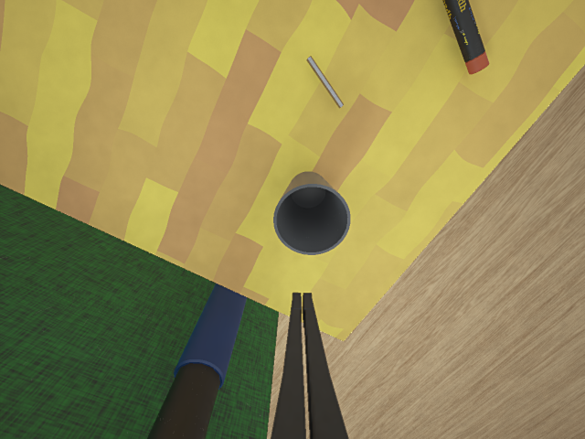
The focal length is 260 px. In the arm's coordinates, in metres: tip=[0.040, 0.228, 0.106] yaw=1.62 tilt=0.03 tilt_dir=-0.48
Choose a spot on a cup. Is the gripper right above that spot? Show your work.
Cup: at (311, 215)
Going straight down, the gripper lands at: (299, 198)
Offset right in the picture: about 0.015 m
Offset up in the picture: about -0.015 m
Picture right, in the arm's axes = (cos(yaw), sin(yaw)) = (cos(1.62), sin(1.62)) = (-0.049, 0.999)
Picture up, in the arm's axes = (-sin(yaw), cos(yaw)) = (-0.999, -0.049)
Move = offset right * picture right + offset up * picture up = 0.015 * (-0.049, 0.999) + (-0.015) * (-0.999, -0.049) = (0.014, 0.016) m
New position = tip + move = (0.040, 0.228) + (0.014, 0.016) = (0.054, 0.244) m
Length of the move = sqrt(0.014^2 + 0.016^2) = 0.021 m
Lined up (within 0.02 m)? 0.021 >= 0.02, so no
